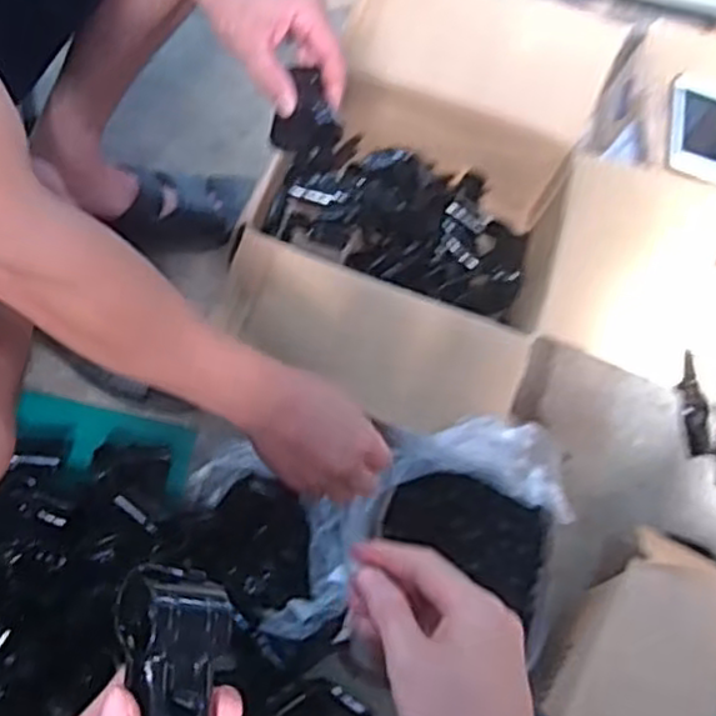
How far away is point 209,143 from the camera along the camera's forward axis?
1089 millimetres

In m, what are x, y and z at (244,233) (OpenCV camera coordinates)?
(-0.121, -0.130, 0.850)

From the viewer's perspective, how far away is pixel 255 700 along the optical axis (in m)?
0.758

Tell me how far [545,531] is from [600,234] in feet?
0.972

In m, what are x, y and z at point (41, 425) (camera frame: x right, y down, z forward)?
(-0.338, 0.072, 0.847)

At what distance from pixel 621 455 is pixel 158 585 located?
2.561ft

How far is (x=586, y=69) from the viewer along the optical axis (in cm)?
99.3

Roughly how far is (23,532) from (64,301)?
0.315m

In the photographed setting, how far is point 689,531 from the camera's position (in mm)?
973

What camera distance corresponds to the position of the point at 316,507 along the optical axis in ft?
2.711

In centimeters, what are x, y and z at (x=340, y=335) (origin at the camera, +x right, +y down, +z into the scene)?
(-2.2, -2.3, 81.2)

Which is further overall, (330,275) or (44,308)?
(330,275)

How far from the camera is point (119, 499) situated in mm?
772

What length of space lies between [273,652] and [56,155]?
552mm

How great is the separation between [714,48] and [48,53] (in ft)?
2.709

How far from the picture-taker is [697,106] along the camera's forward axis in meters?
1.095

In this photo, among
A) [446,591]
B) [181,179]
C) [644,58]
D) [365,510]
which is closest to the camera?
[446,591]

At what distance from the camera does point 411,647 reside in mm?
474

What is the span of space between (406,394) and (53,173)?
42.5 centimetres

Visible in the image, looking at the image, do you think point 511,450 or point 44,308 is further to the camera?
point 511,450

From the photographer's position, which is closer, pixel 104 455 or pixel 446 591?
pixel 446 591

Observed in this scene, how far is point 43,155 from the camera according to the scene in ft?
2.821

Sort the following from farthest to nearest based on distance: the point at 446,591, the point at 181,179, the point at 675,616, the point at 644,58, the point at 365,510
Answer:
the point at 644,58, the point at 181,179, the point at 365,510, the point at 675,616, the point at 446,591
